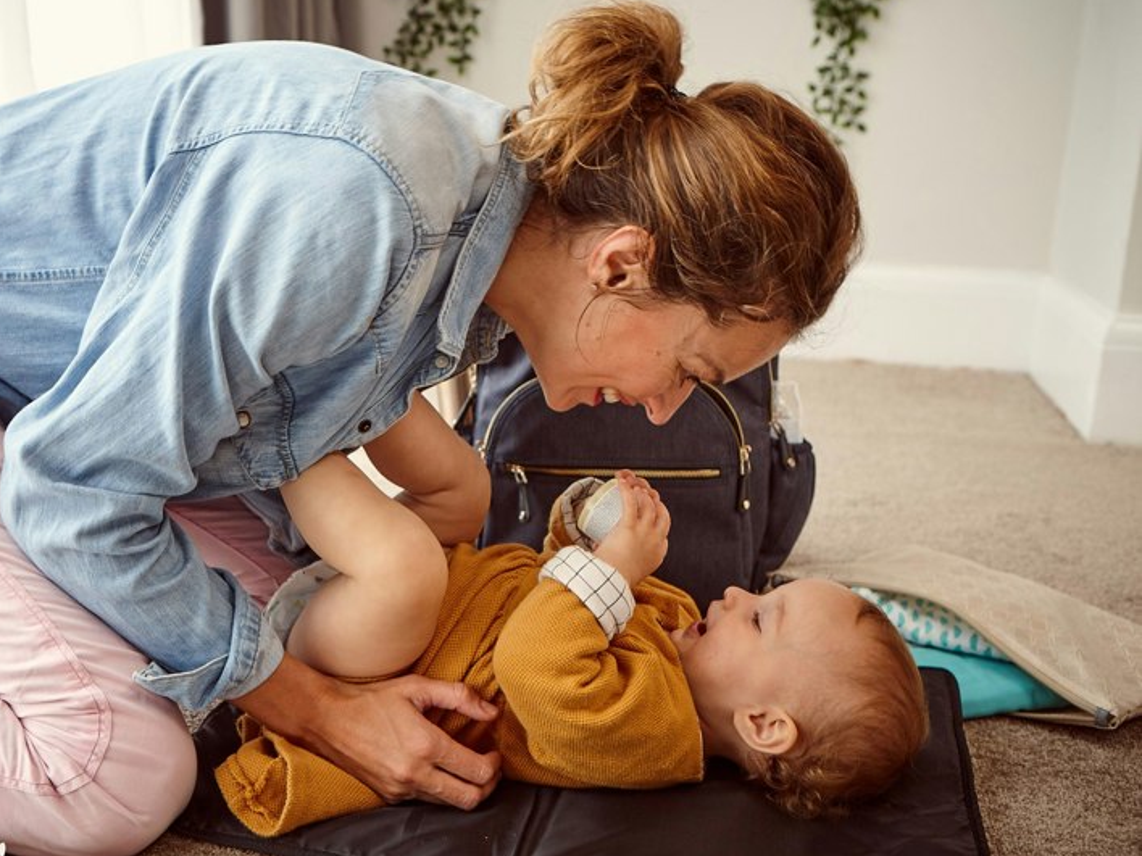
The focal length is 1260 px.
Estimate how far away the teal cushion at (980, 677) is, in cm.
137.3
